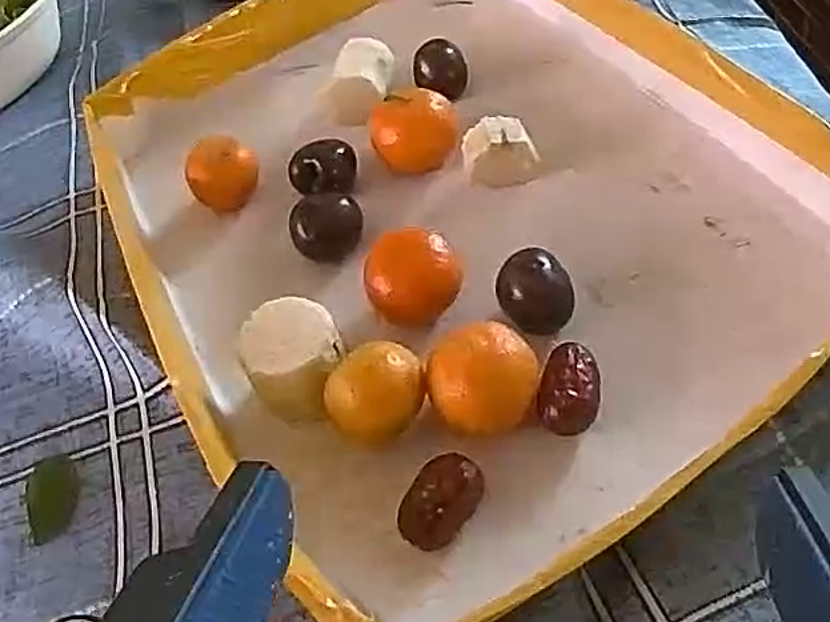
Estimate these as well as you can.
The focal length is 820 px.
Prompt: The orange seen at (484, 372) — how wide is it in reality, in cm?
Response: Somewhere near 3.5 cm.

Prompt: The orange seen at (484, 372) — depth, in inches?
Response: Estimated at 9.8 in.

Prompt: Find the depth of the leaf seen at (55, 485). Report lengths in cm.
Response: It's 27.6 cm away.

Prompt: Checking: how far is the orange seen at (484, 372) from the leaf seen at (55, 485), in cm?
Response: My estimate is 18.1 cm.

